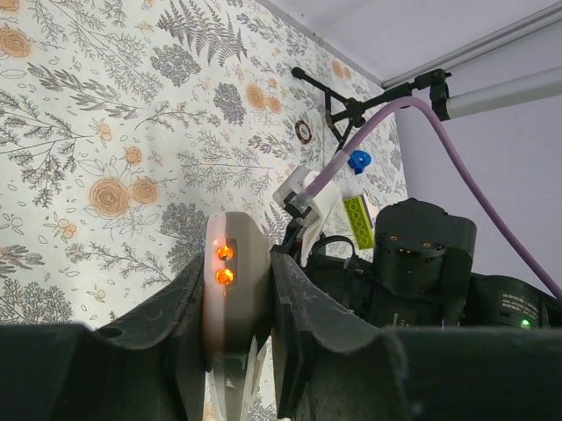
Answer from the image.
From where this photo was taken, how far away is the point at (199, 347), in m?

0.097m

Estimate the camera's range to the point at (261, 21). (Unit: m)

0.615m

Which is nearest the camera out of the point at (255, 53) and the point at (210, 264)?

the point at (210, 264)

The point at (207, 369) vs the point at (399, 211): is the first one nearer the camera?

yes

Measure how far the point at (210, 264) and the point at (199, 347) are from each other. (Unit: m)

0.026m

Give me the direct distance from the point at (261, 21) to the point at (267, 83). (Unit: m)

0.112m

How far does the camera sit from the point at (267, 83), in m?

0.593m

